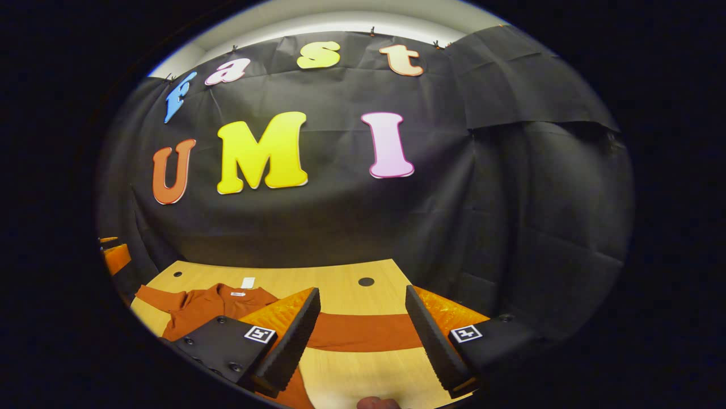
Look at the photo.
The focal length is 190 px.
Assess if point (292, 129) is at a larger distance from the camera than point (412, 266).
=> no
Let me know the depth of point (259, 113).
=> about 52.2 centimetres
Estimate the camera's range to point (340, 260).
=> about 71.1 centimetres
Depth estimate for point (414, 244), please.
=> about 75.9 centimetres
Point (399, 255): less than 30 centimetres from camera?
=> no
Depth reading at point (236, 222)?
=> about 56.9 centimetres
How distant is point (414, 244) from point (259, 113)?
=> about 89.0 centimetres
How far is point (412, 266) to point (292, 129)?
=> about 81.4 centimetres
